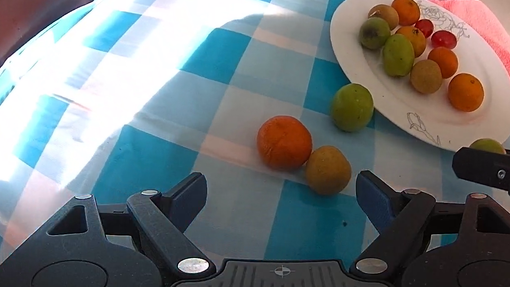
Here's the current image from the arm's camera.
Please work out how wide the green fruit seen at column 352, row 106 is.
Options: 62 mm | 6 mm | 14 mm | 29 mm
29 mm
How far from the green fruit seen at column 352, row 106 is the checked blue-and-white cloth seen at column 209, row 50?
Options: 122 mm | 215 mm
122 mm
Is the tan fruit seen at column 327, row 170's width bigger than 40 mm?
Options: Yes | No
No
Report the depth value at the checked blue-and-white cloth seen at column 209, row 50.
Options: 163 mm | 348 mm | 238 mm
238 mm
